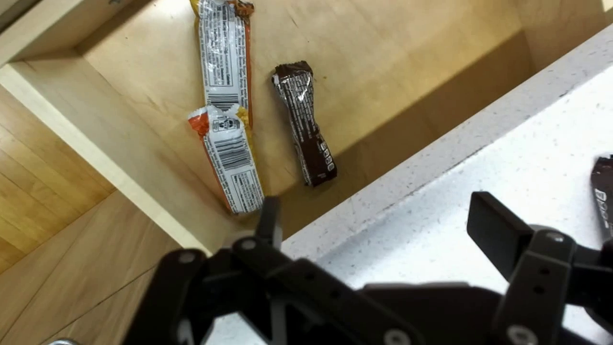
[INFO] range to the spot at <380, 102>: 346 mm.
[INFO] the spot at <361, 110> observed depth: 346 mm.
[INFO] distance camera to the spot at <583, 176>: 226 mm.
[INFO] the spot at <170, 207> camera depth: 266 mm.
